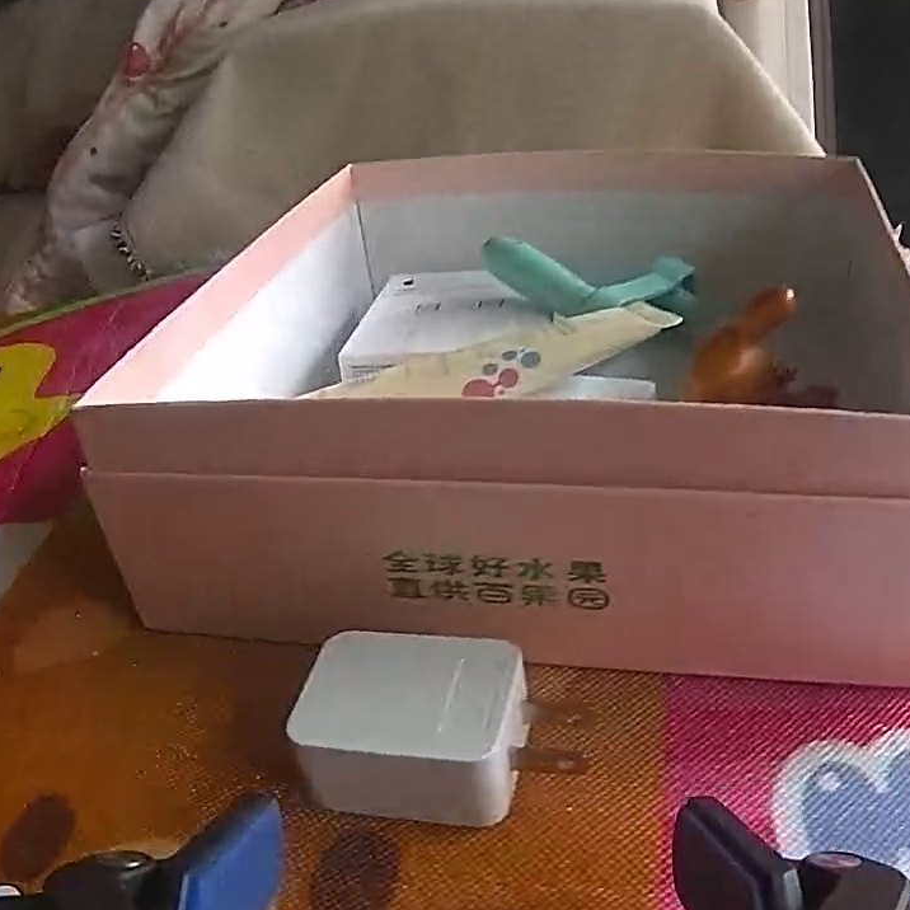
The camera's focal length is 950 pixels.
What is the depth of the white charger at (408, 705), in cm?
20.0
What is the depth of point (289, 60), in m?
0.413
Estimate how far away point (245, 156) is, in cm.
44.1
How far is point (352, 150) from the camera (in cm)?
43.8
